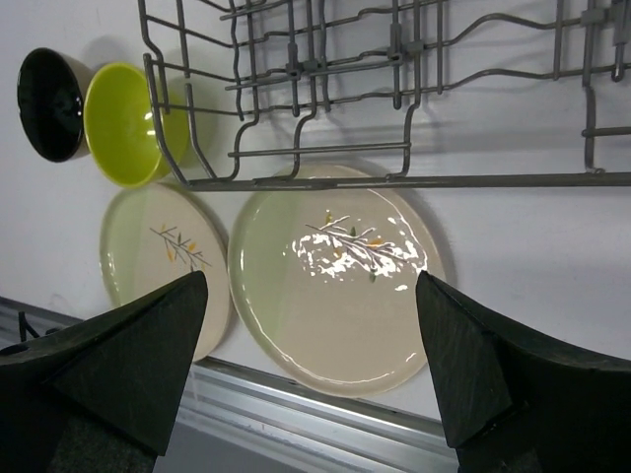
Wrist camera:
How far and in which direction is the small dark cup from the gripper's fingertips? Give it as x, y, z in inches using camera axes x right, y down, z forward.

(-11.5, -7.4, 10.7)

